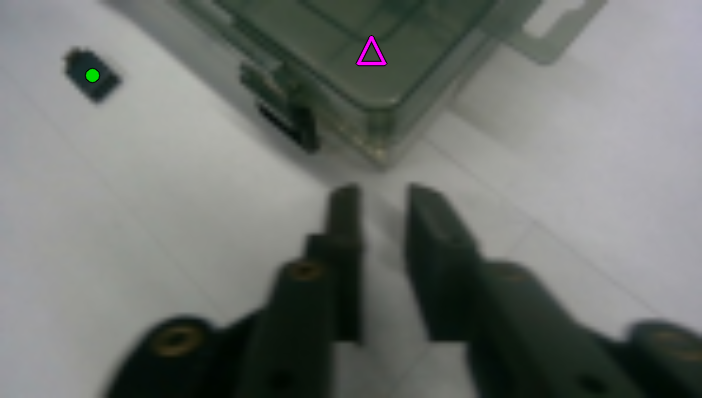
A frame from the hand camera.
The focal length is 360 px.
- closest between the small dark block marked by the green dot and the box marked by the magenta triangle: The box.
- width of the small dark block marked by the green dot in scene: 15mm.
